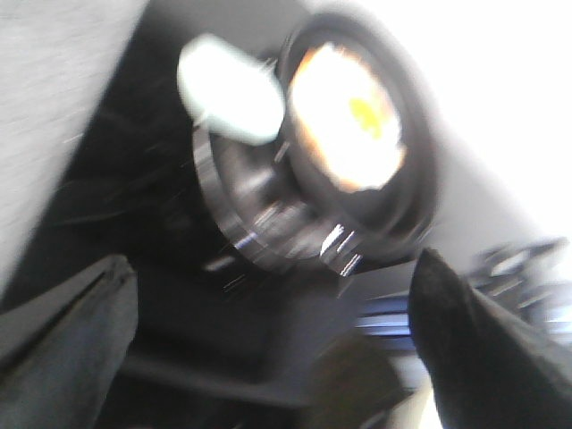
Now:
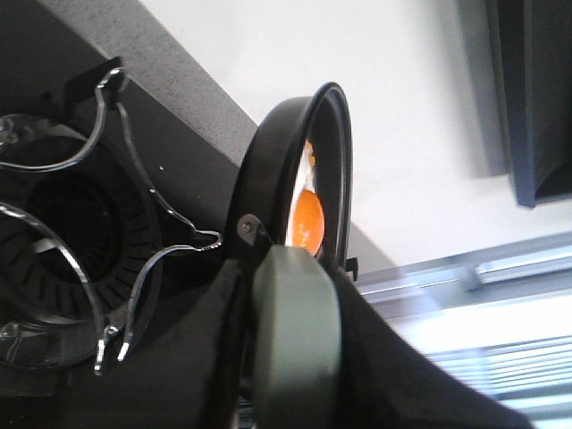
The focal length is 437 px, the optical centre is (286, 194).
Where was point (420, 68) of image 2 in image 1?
out of view
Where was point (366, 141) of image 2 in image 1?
out of view
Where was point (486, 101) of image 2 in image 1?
out of view
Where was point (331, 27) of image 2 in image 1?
out of view
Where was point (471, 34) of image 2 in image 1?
out of view
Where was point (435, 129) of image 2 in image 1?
out of view
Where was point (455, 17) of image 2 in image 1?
out of view
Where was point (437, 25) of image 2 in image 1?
out of view
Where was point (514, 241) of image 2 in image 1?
out of view
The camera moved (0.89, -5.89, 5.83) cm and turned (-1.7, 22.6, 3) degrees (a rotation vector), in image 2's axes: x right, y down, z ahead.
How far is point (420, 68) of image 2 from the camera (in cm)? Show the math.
Same point in image 1: out of view, so can't triangulate
Depth ~ 53.6 cm
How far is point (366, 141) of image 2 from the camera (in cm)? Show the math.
Same point in image 1: out of view, so can't triangulate
Depth ~ 66.6 cm
